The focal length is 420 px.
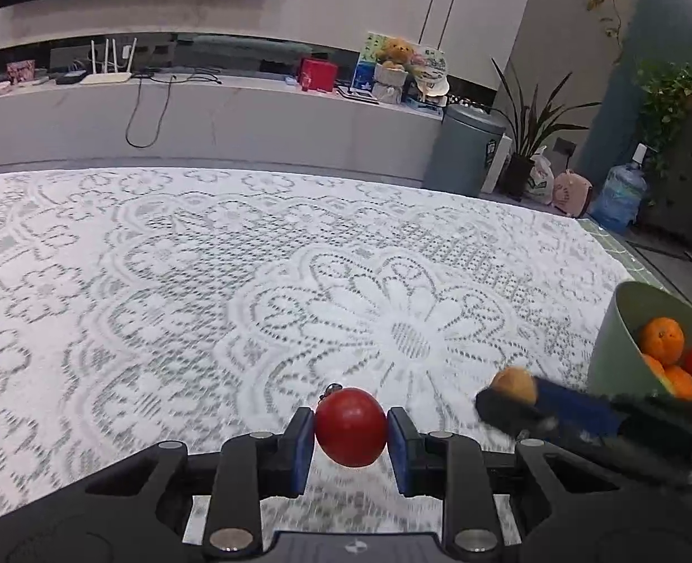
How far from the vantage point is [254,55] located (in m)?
1.595

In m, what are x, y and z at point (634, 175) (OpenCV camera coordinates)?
(1.698, -0.674, 1.997)

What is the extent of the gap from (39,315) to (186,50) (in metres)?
1.694

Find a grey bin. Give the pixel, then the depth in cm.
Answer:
(464, 146), 154.8 cm

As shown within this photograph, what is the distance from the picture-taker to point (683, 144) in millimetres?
1971

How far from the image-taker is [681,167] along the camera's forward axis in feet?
6.786

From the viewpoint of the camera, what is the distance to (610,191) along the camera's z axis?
6.921ft

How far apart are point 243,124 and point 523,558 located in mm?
1653

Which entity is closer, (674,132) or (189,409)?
(189,409)

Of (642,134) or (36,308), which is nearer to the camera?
(36,308)

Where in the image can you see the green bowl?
[626, 308]

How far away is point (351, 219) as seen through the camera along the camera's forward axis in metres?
0.430

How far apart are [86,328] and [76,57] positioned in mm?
1764

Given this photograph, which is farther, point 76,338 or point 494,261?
point 494,261

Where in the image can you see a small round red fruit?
(350,429)

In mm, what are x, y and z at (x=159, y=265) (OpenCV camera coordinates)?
(-143, -14, 300)

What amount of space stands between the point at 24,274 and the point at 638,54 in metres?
2.916

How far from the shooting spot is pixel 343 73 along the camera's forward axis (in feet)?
5.690

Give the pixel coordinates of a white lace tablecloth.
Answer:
[184,291]

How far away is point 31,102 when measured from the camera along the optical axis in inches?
46.04

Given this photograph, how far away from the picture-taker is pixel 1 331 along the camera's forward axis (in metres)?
0.206
